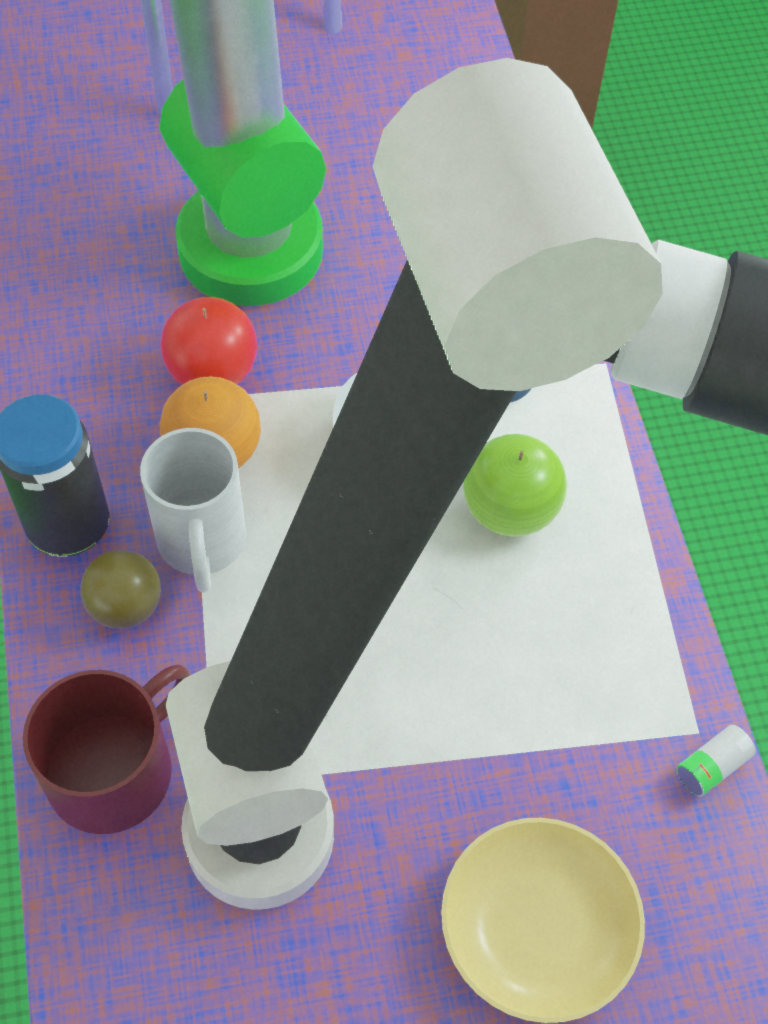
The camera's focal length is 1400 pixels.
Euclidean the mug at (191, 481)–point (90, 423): 11.7 cm.
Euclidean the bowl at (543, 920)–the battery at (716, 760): 16.1 cm.
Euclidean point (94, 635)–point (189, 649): 7.0 cm.
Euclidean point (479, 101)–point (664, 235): 209.4 cm.
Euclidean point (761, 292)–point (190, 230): 62.7 cm.
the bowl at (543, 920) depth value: 91.5 cm.
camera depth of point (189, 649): 101.2 cm.
